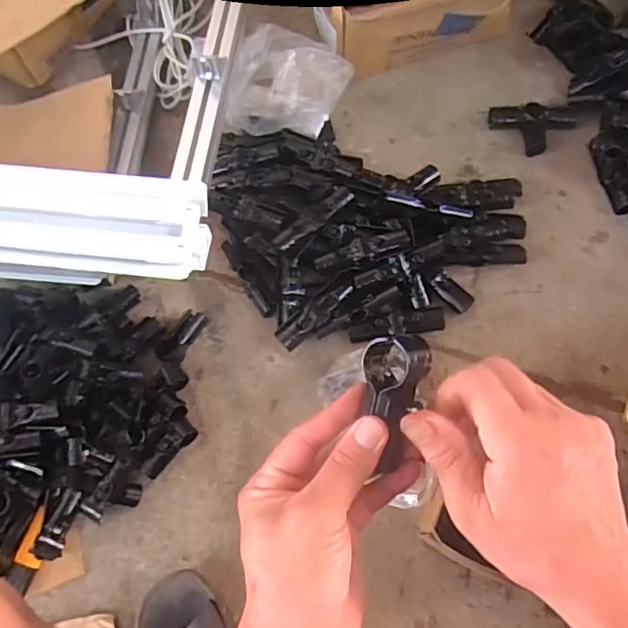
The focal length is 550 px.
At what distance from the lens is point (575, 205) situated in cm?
86.1

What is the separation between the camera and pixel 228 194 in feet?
2.77

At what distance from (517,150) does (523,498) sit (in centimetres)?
76.9

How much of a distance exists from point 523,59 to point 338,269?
23.18 inches

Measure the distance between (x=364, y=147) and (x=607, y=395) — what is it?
20.86 inches

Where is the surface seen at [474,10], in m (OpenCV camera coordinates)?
(0.262, -0.498, 0.907)

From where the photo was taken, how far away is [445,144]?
0.93 meters

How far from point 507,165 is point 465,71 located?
223 millimetres

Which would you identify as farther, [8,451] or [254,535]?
[8,451]

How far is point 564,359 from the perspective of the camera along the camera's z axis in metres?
0.75

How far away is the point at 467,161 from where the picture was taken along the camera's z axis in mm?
919

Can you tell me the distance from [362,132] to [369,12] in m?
0.18

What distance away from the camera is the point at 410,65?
1043mm

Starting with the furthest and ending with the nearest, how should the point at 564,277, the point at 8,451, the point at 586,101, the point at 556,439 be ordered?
the point at 586,101 > the point at 564,277 > the point at 8,451 > the point at 556,439

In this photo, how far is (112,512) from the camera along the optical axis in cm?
70.1

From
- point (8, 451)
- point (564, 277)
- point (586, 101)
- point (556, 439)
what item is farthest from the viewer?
point (586, 101)

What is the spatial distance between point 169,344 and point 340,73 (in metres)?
0.50

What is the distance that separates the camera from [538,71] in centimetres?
99.1

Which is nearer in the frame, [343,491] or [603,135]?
[343,491]

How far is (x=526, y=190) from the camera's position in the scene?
2.912 ft

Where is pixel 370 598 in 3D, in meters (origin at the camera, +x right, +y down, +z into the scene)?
(0.067, 0.337, 0.655)

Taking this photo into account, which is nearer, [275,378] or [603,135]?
[275,378]

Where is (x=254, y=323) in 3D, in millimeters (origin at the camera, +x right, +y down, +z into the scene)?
(-87, 14, 807)
